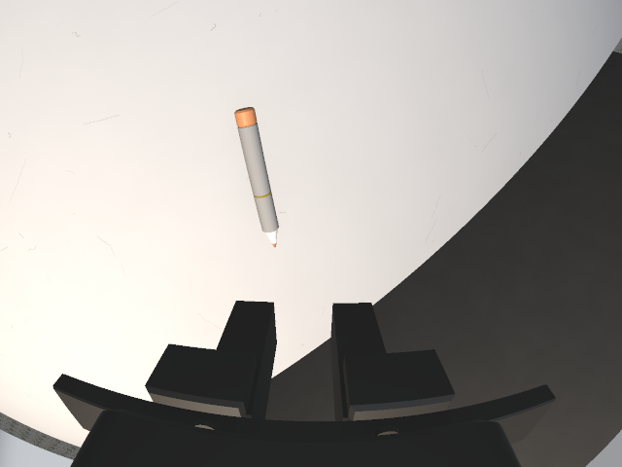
To line up with pixel <265, 260>, the gripper must shift left.
To line up with the marker @ <257, 170>, the gripper must shift left.
To line up with pixel <287, 201>, the gripper must shift left.
To line up with pixel <224, 59>, the gripper must shift left.
To be level with the marker @ <257, 170>, the gripper must still advance 82 mm.
The axial distance from the jaws to pixel <265, 260> is 108 mm.
